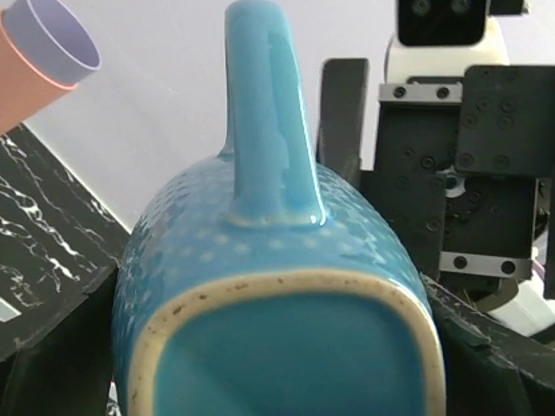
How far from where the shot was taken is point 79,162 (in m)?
0.688

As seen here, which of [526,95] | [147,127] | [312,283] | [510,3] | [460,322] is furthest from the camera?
[147,127]

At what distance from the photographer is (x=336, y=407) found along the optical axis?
82 mm

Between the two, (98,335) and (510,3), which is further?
(510,3)

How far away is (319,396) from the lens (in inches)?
3.22

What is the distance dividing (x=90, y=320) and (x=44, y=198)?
0.511m

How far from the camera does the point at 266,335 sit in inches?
3.16

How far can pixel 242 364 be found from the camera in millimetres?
80

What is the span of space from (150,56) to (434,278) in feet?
1.800

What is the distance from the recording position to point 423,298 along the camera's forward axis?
91mm

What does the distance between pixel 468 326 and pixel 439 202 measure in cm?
13.4

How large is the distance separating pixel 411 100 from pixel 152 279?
7.21 inches

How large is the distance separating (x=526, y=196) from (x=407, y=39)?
98 millimetres

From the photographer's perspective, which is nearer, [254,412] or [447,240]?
[254,412]

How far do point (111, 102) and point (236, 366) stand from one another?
669mm

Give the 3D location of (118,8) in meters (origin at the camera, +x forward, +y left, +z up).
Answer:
(0.643, 0.197, 0.246)

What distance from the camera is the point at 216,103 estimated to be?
70.0cm

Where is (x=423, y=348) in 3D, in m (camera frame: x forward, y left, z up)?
(0.083, -0.023, -0.023)

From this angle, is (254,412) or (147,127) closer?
(254,412)

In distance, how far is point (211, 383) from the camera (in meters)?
0.080

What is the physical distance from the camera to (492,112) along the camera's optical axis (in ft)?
0.737

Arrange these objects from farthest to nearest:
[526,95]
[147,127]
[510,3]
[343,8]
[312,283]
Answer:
[147,127]
[343,8]
[510,3]
[526,95]
[312,283]

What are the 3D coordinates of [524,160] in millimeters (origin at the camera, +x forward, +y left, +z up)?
(217, -103, 20)
